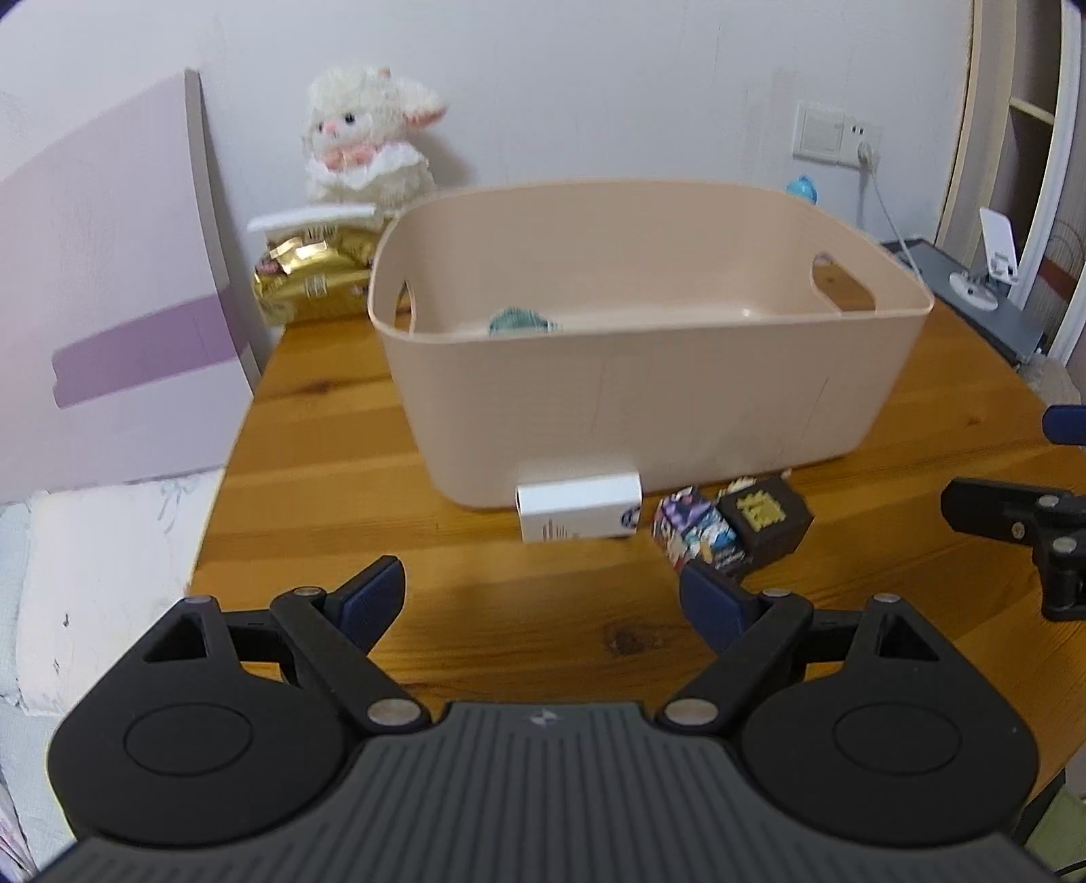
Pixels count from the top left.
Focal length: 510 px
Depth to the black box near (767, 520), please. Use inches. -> 8.5 in
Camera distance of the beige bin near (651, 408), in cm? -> 20.6 cm
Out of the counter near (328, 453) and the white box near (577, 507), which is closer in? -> the white box
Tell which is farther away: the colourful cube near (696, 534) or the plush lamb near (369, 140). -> the plush lamb
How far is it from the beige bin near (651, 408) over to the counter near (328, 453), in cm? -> 20.5 cm
